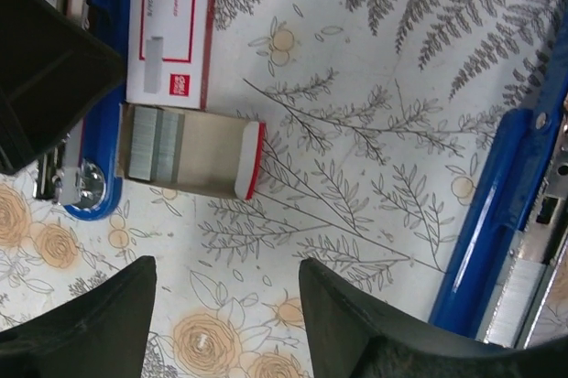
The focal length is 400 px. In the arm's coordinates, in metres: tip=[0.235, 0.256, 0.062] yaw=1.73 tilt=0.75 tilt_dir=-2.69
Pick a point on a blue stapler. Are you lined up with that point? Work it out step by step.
Blue stapler: at (547, 158)
Where the gripper would land if lowered vertically: (257, 236)
Error right in the image ≈ 0.112 m
Error up in the image ≈ 0.040 m
Image right, in the arm's axes = (cos(yaw), sin(yaw)) = (cos(1.73), sin(1.73)) = (-0.159, 0.987)
Image up, in the arm's axes = (-sin(yaw), cos(yaw)) = (-0.987, -0.159)
Move = error right · image right + error up · image up = 0.112 · (-0.159, 0.987) + 0.040 · (-0.987, -0.159) = (-0.057, 0.104) m
New position = tip + move = (0.235, 0.256) + (-0.057, 0.104) = (0.178, 0.360) m
Distance to move = √((-0.057)² + 0.104²) = 0.119 m
Lined up (within 0.02 m)? 0.119 ≥ 0.02, so no
